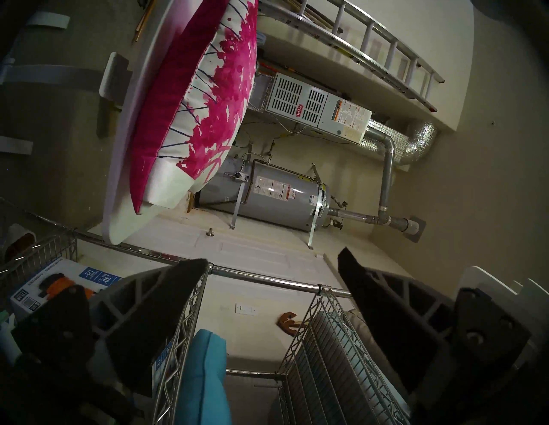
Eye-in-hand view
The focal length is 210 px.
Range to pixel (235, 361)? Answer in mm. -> roughly 801 millimetres
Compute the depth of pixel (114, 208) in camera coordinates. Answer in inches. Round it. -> roughly 14 inches
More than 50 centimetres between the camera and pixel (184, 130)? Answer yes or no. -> no
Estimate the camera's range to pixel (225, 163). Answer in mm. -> roughly 2084 millimetres
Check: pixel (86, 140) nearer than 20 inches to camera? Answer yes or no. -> no
